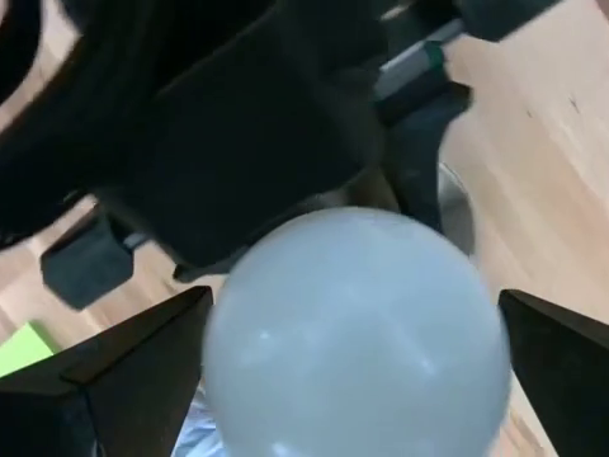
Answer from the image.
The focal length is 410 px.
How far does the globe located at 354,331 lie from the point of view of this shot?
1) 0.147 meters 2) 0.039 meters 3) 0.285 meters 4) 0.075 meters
4

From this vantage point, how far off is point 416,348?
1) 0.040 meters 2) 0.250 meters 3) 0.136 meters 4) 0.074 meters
4

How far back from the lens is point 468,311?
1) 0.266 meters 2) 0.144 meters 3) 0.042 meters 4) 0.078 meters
4

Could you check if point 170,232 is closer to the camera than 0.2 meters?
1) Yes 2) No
1

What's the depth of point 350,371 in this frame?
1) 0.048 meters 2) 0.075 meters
2

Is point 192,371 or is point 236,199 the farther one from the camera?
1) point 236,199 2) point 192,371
2

